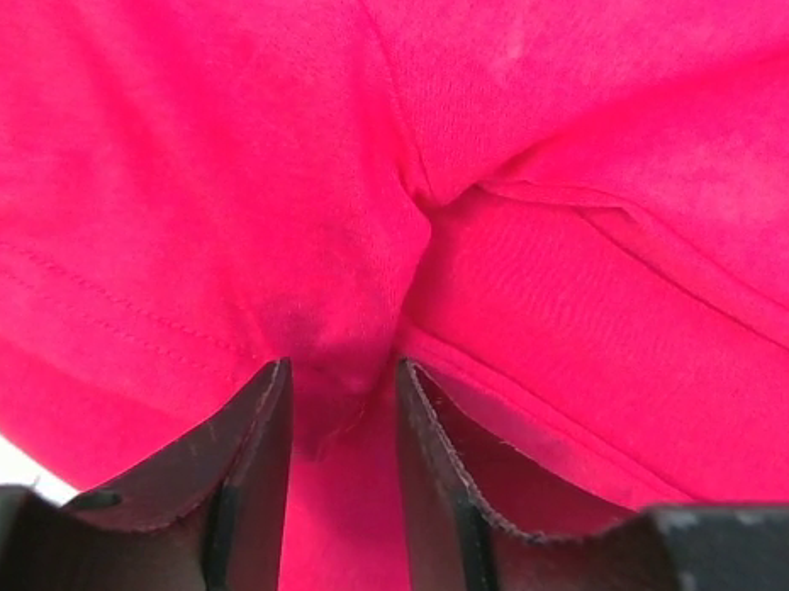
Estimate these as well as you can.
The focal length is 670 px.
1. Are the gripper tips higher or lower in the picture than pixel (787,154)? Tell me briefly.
In the picture, the gripper tips appear lower than pixel (787,154).
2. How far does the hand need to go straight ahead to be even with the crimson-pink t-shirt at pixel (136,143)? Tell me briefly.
4.6 cm or so.
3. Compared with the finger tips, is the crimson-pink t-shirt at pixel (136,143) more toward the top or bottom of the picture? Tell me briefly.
The crimson-pink t-shirt at pixel (136,143) is closer to the top edge than the finger tips.
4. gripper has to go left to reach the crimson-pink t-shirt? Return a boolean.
True
